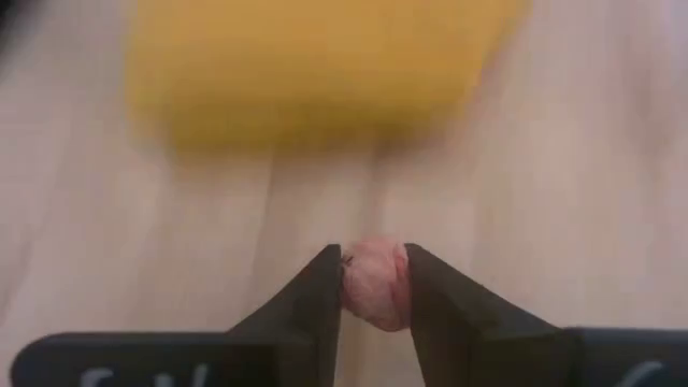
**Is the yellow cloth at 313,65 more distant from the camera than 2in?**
yes

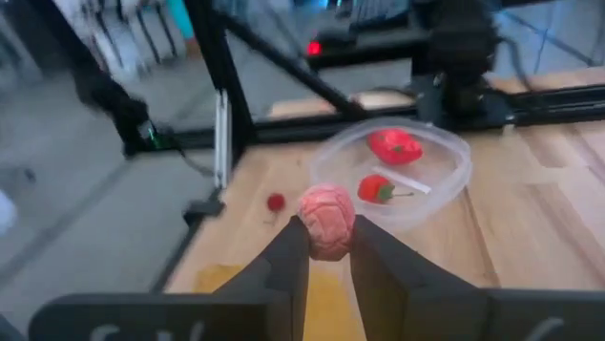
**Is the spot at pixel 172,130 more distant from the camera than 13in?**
yes

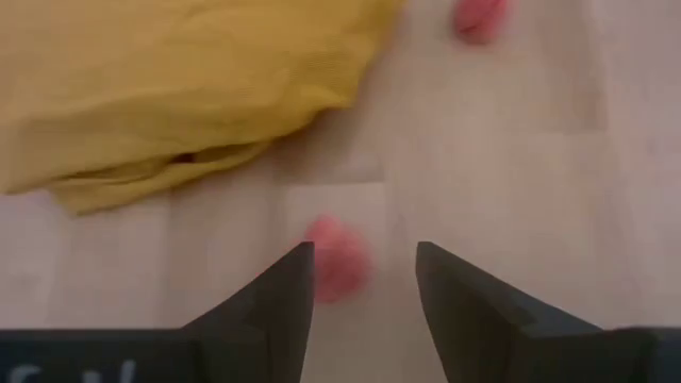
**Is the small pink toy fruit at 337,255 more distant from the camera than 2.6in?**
yes

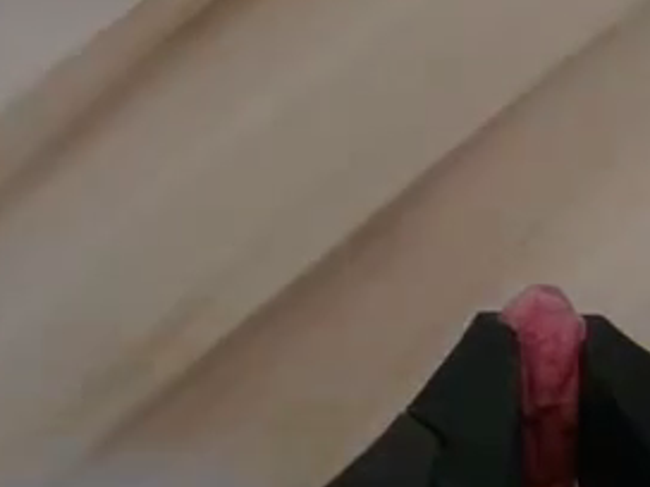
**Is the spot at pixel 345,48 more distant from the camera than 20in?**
no

